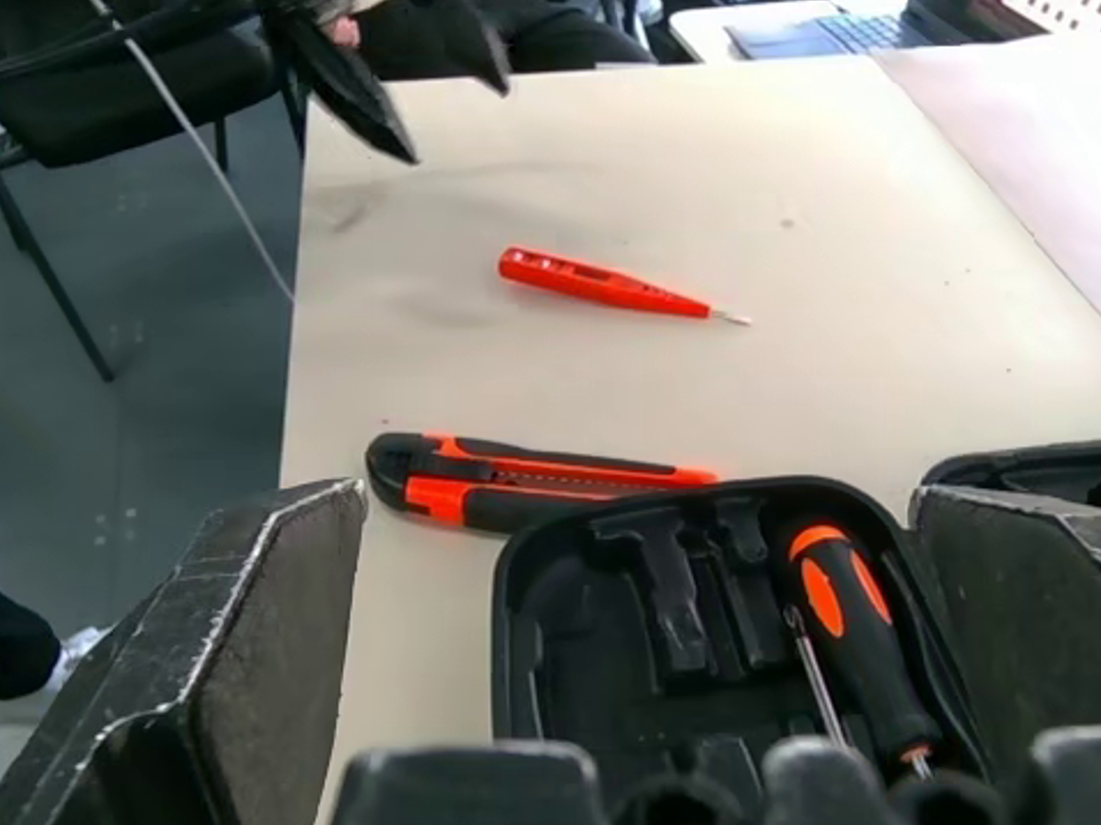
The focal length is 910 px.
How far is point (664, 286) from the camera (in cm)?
41.5
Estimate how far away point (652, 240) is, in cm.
43.8
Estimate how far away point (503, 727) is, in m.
0.26
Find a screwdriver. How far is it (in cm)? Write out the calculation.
Location: (855, 639)
Edge pixels: (810, 526), (905, 764)
Size in the image = sqrt((905 - 810)**2 + (764 - 526)**2) = 256 px
Actual size ~ 8.3 cm
Distance = focal length * actual size / size in the image = 910 * 8.3 / 256 = 29.5 cm
